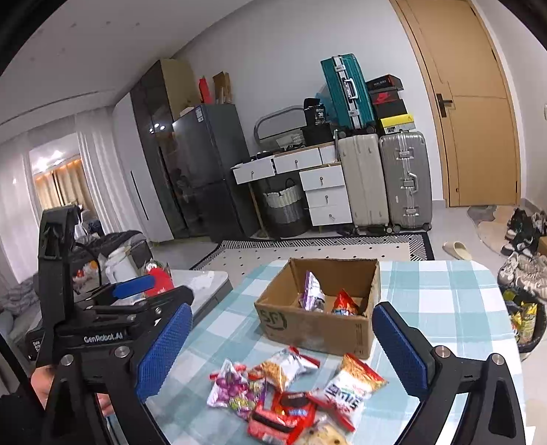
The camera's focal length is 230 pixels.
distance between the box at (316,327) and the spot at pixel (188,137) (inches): 86
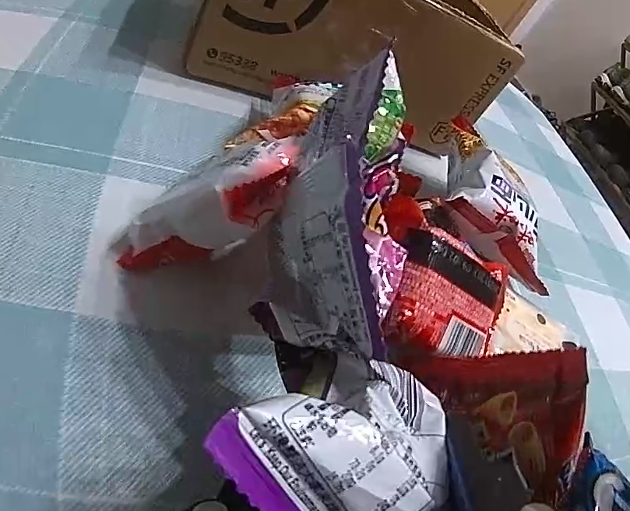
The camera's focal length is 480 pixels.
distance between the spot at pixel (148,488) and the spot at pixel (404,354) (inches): 4
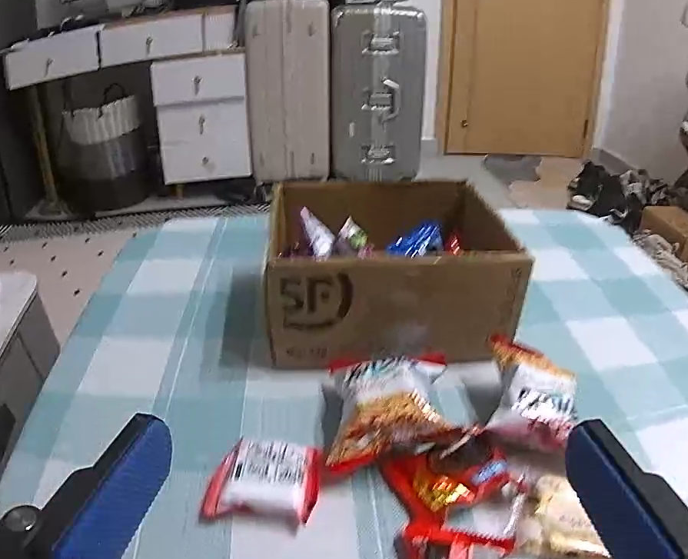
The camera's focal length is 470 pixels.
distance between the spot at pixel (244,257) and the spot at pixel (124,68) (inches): 60
